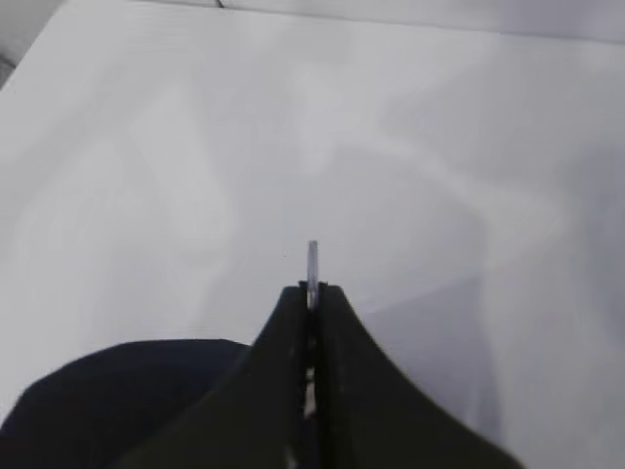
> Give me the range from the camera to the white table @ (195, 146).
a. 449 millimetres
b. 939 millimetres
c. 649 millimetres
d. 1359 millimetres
a
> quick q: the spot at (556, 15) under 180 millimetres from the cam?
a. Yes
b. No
b
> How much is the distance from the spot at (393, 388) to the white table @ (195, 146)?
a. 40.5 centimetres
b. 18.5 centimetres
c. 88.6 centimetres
a
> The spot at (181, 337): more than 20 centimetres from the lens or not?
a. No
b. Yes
b
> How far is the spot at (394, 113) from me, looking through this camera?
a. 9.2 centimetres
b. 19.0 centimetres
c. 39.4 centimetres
c
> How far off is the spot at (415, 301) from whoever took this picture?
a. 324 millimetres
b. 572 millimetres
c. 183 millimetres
a
